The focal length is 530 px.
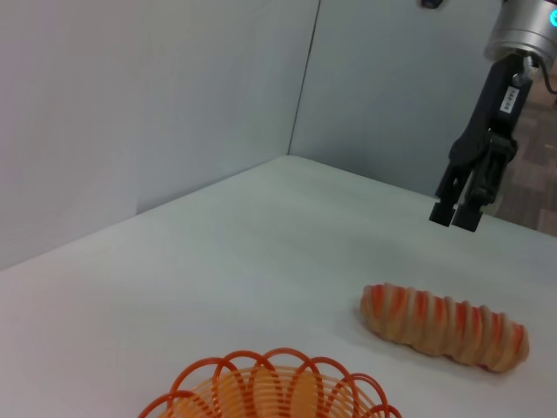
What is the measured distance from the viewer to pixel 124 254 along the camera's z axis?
1.654 feet

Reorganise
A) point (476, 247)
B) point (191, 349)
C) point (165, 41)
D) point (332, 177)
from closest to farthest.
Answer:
point (191, 349), point (165, 41), point (476, 247), point (332, 177)

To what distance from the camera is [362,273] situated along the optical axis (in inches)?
21.72

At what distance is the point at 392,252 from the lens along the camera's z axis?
0.612m

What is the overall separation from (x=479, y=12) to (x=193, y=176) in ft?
1.523

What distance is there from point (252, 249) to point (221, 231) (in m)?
0.048

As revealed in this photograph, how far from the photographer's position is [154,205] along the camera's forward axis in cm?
61.1

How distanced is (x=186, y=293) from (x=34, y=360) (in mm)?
135

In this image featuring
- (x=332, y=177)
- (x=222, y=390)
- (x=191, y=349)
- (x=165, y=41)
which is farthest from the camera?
(x=332, y=177)

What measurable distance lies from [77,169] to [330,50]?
1.588 feet

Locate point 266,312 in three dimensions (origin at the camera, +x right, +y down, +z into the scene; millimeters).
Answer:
(-5, 86, 455)

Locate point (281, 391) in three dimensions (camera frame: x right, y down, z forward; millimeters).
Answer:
(5, 110, 326)

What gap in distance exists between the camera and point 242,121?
720 mm

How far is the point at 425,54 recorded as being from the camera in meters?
0.792

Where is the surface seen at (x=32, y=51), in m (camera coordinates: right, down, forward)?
(-0.180, -0.120, 0.402)

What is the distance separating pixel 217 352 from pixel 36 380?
0.400ft

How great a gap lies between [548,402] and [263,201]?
0.392m

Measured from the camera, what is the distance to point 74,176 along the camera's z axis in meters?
0.483

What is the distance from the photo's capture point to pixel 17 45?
389 mm

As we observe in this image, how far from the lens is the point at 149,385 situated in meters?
0.354

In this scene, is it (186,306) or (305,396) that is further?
(186,306)

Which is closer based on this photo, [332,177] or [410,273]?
[410,273]

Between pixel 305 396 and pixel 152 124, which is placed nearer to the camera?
pixel 305 396
